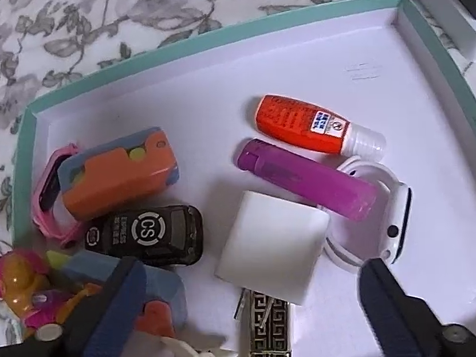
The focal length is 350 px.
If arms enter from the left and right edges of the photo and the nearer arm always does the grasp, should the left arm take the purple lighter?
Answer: no
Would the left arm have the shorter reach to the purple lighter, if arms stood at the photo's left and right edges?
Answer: no
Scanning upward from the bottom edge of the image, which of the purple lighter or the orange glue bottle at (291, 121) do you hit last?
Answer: the orange glue bottle
